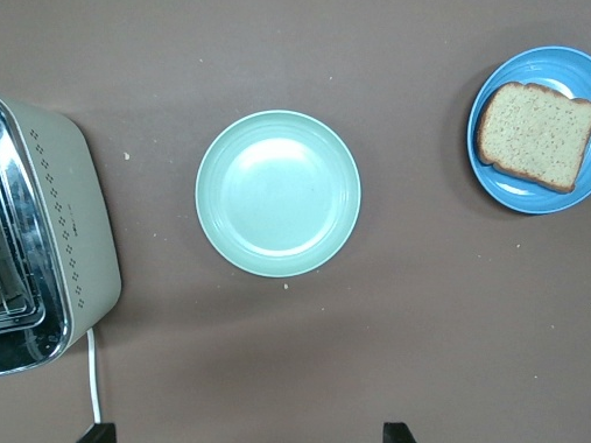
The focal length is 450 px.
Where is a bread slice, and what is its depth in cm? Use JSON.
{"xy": [534, 133], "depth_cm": 55.0}
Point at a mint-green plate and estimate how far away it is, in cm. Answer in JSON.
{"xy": [278, 181], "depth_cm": 55.9}
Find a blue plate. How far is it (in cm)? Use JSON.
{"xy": [562, 69], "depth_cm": 55.3}
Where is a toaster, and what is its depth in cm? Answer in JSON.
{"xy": [2, 168], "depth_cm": 36.8}
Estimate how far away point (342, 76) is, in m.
0.548
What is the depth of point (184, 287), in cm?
58.2
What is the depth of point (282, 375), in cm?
61.1
